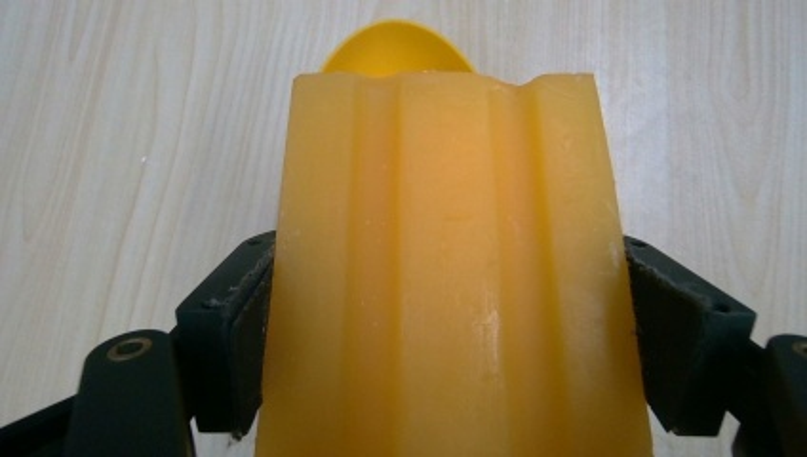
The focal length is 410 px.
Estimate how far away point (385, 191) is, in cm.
8.0
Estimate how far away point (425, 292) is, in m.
0.07
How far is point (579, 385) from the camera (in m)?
0.07
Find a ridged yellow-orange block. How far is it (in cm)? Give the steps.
Position in the image: (452, 341)
Edge pixels: (276, 264), (625, 264)
Size in pixels = 625 − 276 = 349 px
Physical size ≈ 6.5 cm
Depth = focal length × physical size / size in pixels = 410 × 6.5 / 349 = 7.6 cm
